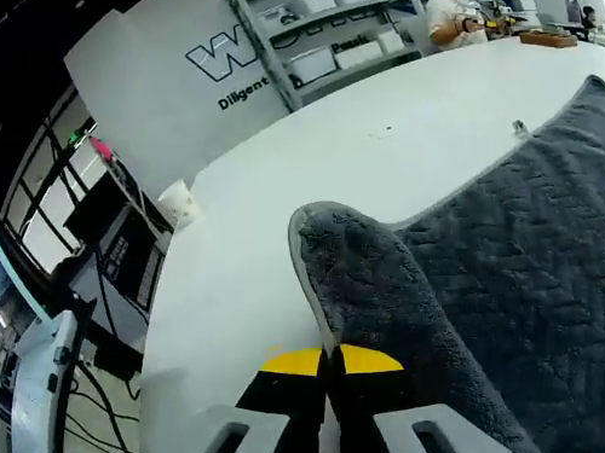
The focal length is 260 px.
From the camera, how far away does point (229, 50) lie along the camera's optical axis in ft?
6.481

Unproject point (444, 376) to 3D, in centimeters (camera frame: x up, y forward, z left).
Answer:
(-7.7, 9.9, -7.1)

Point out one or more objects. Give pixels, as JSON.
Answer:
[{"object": "grey towel", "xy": [564, 295]}]

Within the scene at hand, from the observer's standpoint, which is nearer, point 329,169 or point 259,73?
point 329,169

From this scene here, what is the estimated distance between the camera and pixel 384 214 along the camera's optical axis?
0.244 metres

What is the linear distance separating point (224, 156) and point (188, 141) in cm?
172.3

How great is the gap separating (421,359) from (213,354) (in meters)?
0.188

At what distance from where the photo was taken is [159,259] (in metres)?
2.124

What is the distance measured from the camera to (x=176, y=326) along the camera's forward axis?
27.4 cm

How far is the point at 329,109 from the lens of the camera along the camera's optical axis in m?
0.681

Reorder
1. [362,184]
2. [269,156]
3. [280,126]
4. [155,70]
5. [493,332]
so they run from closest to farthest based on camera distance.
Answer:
[493,332], [362,184], [269,156], [280,126], [155,70]

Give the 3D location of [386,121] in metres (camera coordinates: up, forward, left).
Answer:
(0.194, 0.424, -0.150)

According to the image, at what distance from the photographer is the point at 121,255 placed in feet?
5.598

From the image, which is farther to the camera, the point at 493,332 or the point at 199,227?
the point at 199,227

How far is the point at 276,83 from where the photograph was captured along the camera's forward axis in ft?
7.333

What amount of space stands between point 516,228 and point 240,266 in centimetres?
28.7

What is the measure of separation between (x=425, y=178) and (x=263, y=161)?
1.329ft

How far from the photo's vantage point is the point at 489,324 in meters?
0.115
